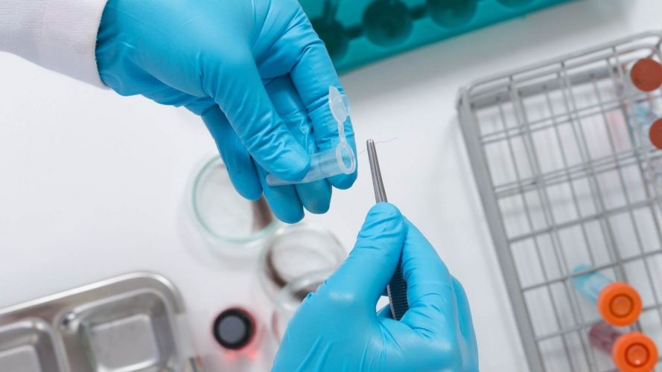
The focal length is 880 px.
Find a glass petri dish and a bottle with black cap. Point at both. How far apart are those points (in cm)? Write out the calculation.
Glass petri dish: at (228, 212), depth ≈ 49.9 cm
Bottle with black cap: at (234, 329), depth ≈ 47.6 cm
Offset across the image ≈ 6.3 cm
Depth offset = 49.9 − 47.6 = 2.3 cm
Distance = √(offset across the image² + depth offset²) = √(6.3² + 2.3²) = 6.7 cm
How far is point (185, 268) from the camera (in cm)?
49.4
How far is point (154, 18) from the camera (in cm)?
37.8
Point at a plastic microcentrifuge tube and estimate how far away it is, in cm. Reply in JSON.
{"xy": [331, 155], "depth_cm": 38.2}
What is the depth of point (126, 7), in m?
0.38
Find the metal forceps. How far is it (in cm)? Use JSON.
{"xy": [397, 277], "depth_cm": 39.4}
